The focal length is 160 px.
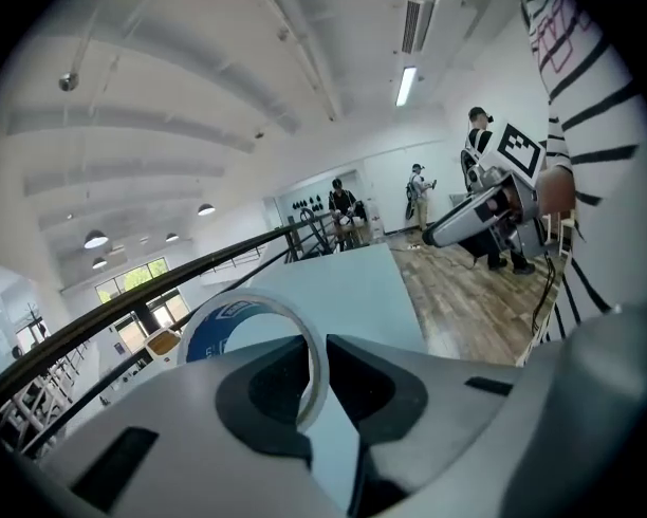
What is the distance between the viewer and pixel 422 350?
24.2 centimetres

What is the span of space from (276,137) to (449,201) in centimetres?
550.0

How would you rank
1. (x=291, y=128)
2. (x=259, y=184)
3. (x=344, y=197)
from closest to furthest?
(x=344, y=197), (x=291, y=128), (x=259, y=184)

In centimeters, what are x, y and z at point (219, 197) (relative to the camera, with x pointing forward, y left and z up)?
(531.6, 405.2, 242.6)

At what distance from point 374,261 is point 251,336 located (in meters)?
0.581

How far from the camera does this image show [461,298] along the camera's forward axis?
4.084ft

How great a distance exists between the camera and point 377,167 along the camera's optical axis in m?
3.994

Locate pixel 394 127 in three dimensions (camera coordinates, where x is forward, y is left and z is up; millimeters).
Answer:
(3429, -1976, 3584)

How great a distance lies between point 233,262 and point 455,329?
693.3 centimetres

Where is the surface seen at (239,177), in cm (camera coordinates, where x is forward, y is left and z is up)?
(488.0, 296.3, 291.8)

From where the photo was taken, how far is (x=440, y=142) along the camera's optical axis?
3238 millimetres

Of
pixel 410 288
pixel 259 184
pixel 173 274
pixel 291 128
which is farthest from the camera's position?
pixel 259 184

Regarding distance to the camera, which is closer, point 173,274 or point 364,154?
point 173,274

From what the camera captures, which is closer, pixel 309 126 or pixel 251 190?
pixel 309 126

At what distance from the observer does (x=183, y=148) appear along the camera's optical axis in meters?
2.622

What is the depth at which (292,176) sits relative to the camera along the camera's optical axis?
4602 millimetres

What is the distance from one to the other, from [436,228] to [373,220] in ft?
15.977

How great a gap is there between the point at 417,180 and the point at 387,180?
2.689 feet

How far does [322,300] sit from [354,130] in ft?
16.396

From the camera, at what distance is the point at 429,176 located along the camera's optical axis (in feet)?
12.051

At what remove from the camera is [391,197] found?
13.729 feet

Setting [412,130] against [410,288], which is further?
[412,130]

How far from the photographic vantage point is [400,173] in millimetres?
3898
